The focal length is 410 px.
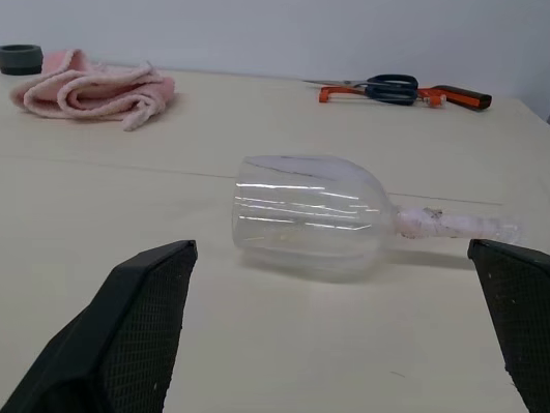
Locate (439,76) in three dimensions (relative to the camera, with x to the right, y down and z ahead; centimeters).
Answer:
(28.1, -22.2, 68.7)

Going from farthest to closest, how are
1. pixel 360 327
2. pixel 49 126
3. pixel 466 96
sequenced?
1. pixel 466 96
2. pixel 49 126
3. pixel 360 327

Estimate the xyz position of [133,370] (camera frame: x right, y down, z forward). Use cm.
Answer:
(-2.3, 2.6, 6.6)

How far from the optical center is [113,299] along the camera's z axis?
6.9 centimetres

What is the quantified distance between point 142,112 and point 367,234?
337 mm

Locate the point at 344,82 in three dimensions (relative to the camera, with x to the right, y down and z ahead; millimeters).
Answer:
(110, -197, 647)

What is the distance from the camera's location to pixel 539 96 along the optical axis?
685 millimetres

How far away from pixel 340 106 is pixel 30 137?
0.39 meters

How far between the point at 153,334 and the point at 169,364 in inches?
0.47

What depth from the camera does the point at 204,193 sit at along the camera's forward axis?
356 mm

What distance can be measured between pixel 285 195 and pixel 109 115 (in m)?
0.33

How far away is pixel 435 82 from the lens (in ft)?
2.28

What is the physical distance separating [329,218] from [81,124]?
35.9 cm

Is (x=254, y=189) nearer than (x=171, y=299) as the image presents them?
No

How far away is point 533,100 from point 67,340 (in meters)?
0.82

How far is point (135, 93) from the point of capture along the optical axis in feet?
1.63

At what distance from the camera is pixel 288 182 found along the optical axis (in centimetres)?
25.1

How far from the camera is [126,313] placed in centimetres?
6.6

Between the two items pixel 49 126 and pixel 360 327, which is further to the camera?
pixel 49 126

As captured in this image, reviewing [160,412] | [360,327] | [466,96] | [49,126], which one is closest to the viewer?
[160,412]

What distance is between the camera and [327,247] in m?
0.25

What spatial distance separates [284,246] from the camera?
0.26 m

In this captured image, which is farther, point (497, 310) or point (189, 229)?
point (189, 229)
